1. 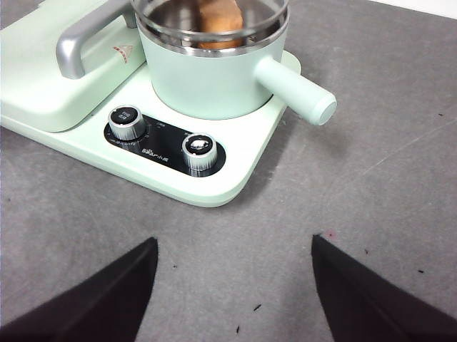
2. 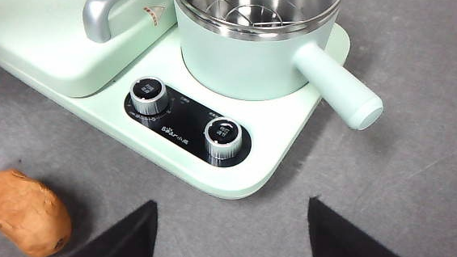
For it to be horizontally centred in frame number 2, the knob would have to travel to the right.
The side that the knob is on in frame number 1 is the left.
